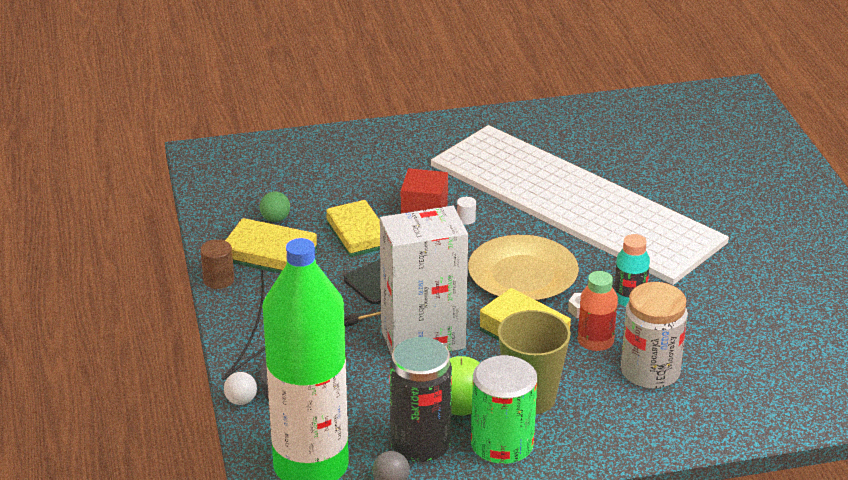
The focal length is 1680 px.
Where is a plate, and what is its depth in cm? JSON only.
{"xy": [523, 266], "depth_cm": 227.1}
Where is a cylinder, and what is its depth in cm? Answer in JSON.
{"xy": [466, 210], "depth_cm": 234.4}
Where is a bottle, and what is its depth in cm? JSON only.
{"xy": [306, 370], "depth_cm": 182.6}
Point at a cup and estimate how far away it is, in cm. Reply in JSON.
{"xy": [537, 349], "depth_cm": 205.4}
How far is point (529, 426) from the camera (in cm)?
194.1
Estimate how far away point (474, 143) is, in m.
2.50
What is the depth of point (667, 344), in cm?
202.6
